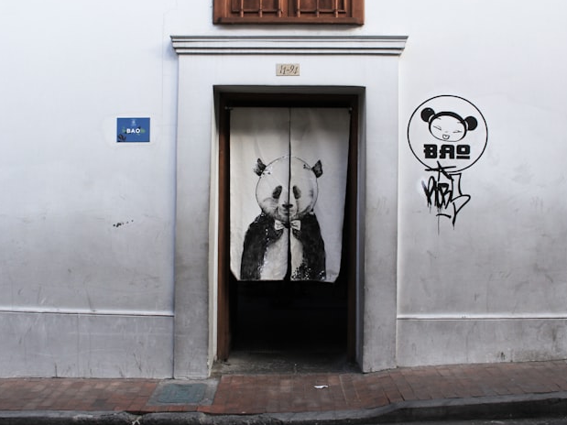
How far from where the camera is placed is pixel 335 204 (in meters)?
6.77

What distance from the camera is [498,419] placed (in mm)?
5501

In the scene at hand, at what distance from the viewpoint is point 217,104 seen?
21.3 feet

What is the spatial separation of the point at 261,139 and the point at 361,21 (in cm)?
158

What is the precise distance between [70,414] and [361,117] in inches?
149

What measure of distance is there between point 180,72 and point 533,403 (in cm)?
432

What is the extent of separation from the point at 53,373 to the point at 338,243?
312cm

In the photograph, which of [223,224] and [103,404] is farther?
[223,224]

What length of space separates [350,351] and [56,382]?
2974 mm

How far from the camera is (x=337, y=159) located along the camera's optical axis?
266 inches

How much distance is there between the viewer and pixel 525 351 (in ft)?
21.2

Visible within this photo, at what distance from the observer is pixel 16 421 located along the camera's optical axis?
543 cm

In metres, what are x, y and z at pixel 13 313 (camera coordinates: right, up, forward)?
(-2.65, -0.99, 6.37)

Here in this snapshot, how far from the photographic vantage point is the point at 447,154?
6.35 metres

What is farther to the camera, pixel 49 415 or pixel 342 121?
pixel 342 121

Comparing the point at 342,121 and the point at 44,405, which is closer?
the point at 44,405

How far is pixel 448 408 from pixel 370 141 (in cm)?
250

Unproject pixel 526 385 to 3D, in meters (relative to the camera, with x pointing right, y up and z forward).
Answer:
(2.15, -1.52, 5.84)

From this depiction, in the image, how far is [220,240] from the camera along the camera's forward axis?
6.74 meters

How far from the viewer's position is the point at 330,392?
238 inches

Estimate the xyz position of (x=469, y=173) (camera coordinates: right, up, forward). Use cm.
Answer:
(183, 39, 637)
